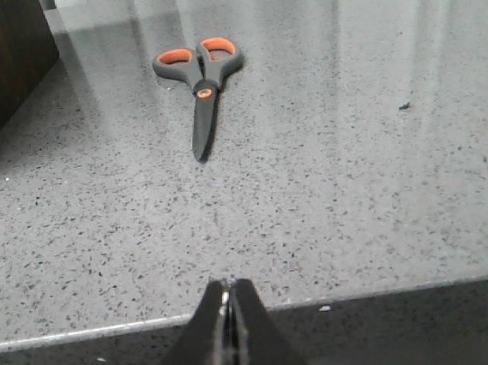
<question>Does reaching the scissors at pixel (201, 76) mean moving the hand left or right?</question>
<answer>Left</answer>
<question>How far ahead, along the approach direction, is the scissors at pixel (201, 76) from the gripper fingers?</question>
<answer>Around 0.255 m</answer>
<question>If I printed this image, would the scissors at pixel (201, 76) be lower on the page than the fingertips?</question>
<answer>No</answer>
